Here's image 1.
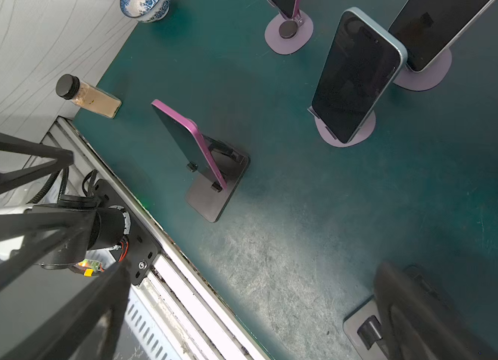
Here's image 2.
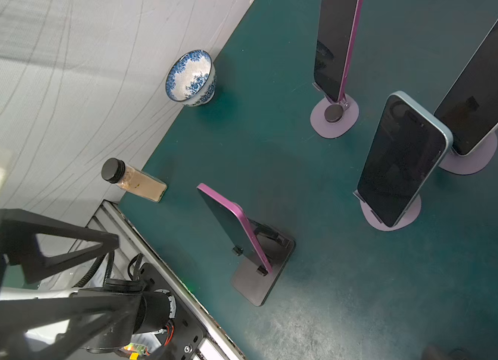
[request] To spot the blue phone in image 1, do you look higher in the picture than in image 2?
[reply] yes
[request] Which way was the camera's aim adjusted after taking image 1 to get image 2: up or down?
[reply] up
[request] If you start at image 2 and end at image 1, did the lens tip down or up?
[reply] down
